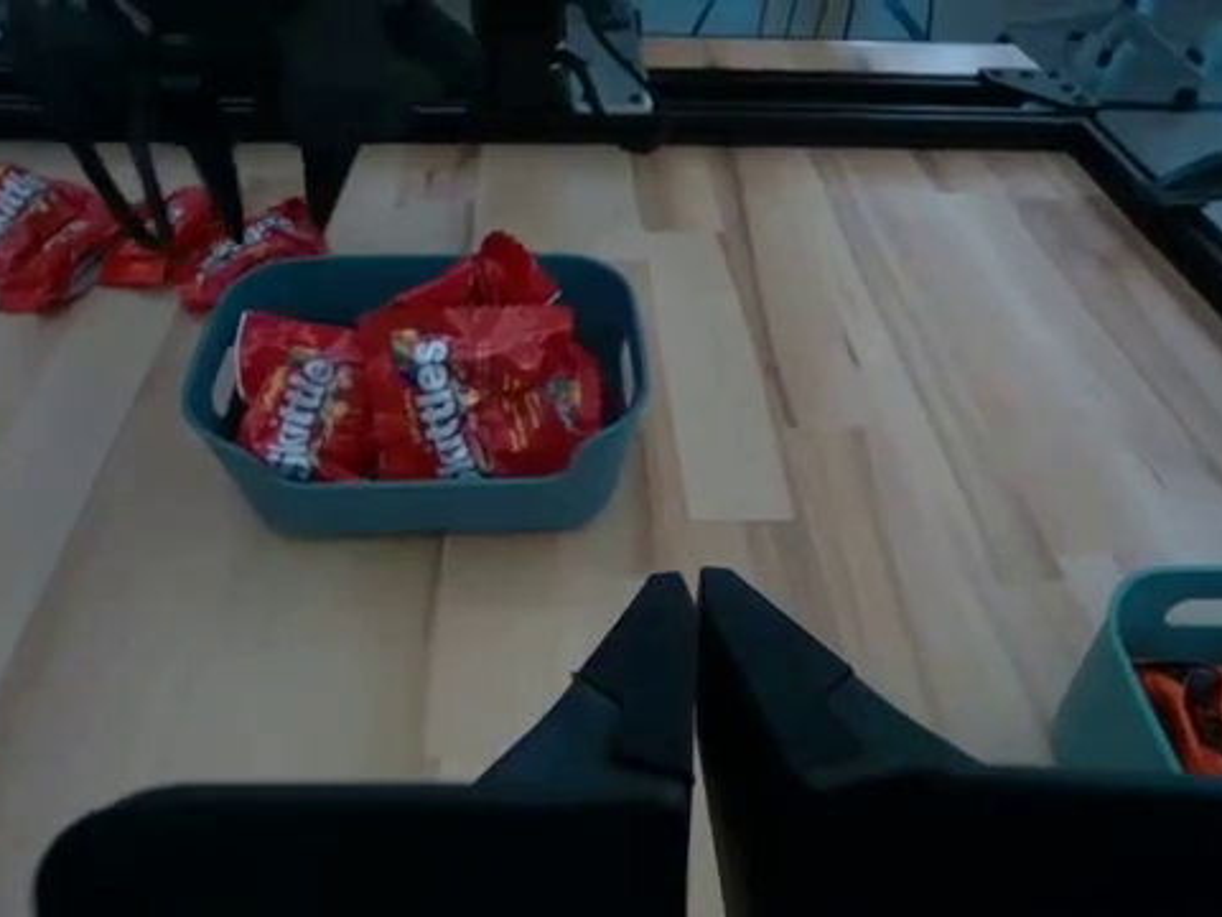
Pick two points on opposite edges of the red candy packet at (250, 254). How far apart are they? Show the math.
Real size ≈ 7.0 cm
Endpoints: (182, 288), (310, 225)
Size in pixels = √((310 − 182)² + (288 − 225)²) = 143 px
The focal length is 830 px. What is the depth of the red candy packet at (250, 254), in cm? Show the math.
Distance = focal length × real size ÷ size in pixels = 830 × 7.0 ÷ 143 = 40.6 cm
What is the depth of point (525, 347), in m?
0.283
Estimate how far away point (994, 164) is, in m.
0.525
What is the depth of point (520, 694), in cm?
26.6
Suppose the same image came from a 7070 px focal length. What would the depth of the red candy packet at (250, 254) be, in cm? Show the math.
Distance = focal length × real size ÷ size in pixels = 7070 × 7.0 ÷ 143 = 346.1 cm
